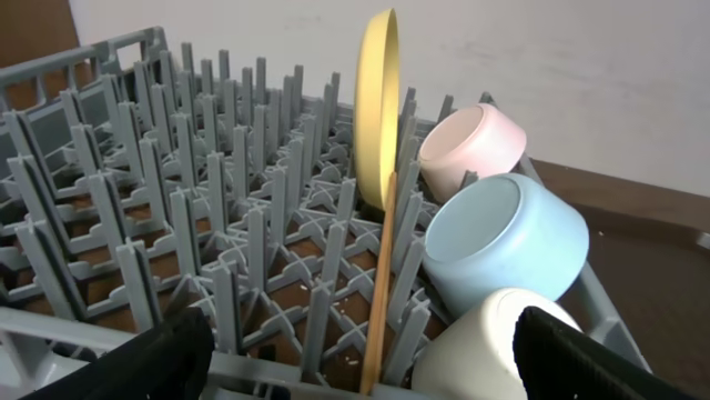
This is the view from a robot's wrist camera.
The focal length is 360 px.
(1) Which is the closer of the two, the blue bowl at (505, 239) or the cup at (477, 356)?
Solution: The cup
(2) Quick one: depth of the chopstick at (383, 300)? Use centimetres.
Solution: Approx. 27.0 centimetres
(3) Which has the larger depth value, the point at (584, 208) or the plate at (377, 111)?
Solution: The point at (584, 208)
